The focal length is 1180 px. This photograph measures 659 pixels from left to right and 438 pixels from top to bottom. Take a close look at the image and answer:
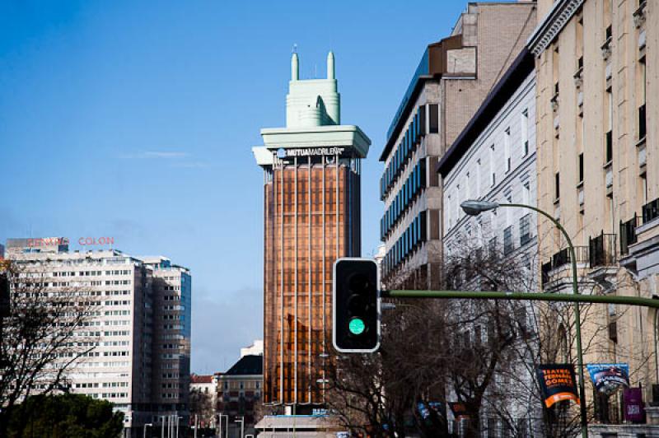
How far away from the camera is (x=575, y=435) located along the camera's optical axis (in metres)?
38.3

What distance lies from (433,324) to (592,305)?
19.7 feet

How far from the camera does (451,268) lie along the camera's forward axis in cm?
4512

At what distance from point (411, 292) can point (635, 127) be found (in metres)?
22.1

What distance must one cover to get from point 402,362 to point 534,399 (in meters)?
6.98

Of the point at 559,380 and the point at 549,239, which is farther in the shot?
the point at 549,239

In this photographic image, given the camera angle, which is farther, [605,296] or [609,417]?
[609,417]

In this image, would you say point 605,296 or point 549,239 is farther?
point 549,239

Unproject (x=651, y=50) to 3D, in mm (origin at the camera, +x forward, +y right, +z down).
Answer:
(35375, 9634, -5032)

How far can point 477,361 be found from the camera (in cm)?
3984

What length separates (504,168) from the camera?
2260 inches

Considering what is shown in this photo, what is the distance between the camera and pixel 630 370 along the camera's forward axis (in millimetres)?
37781

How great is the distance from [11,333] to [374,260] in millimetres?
65604

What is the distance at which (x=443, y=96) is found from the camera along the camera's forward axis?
79.1 meters

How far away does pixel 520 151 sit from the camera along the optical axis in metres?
53.6

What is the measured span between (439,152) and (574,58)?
35.1 m

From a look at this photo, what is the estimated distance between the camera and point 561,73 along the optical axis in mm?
46062

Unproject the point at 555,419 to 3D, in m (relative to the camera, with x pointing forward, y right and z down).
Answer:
(32.91, 6.28, 5.57)

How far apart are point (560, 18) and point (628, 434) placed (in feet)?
56.4

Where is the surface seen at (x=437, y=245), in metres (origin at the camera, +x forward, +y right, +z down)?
(77.94, 7.13, 1.76)

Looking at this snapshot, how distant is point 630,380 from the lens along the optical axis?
37.7 metres

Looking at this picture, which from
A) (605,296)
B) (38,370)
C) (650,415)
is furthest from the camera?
(38,370)

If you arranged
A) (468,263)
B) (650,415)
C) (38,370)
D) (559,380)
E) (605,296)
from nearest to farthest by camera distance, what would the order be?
1. (605,296)
2. (559,380)
3. (650,415)
4. (468,263)
5. (38,370)
